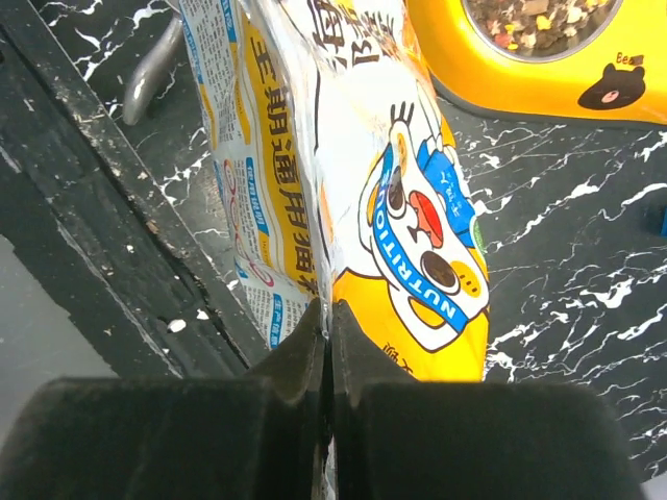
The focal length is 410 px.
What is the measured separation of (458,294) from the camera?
0.203 m

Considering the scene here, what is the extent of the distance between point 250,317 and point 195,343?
66 mm

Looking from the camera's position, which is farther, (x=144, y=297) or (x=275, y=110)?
(x=144, y=297)

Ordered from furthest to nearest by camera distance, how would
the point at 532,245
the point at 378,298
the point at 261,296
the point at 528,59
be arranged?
the point at 532,245 > the point at 528,59 > the point at 261,296 > the point at 378,298

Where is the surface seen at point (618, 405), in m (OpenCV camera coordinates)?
(0.336, 0.179, 0.477)

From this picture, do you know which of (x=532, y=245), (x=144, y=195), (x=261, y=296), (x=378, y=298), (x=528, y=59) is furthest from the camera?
(x=532, y=245)

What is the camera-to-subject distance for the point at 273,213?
0.560 feet

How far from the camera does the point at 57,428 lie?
0.031 meters

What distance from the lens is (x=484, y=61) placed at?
333 mm

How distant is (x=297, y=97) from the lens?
130 millimetres

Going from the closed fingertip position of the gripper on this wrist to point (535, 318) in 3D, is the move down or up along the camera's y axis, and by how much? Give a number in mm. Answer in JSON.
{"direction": "down", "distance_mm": 50}

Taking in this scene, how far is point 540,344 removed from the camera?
0.449 meters

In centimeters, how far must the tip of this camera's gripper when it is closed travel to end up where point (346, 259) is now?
1.9

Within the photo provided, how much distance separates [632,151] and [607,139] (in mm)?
31

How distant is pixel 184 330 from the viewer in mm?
424

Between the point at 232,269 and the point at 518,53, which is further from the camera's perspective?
the point at 232,269

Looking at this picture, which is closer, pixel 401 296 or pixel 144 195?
pixel 401 296

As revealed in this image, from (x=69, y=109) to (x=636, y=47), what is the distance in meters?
0.492

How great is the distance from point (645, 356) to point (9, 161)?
690 mm

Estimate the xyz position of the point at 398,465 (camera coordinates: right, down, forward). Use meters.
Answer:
(0.005, 0.015, 0.029)

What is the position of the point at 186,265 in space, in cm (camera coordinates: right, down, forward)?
(-14.8, 1.1, 40.8)

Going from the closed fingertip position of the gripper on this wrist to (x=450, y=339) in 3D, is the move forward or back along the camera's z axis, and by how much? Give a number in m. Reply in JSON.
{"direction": "forward", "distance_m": 0.044}

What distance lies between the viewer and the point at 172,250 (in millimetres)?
403

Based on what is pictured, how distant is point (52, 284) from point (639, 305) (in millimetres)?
617

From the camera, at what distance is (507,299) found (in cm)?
43.3

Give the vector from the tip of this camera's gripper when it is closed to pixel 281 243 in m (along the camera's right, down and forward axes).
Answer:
(-0.021, -0.024, 0.027)

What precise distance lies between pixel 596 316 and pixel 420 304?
36.4 centimetres
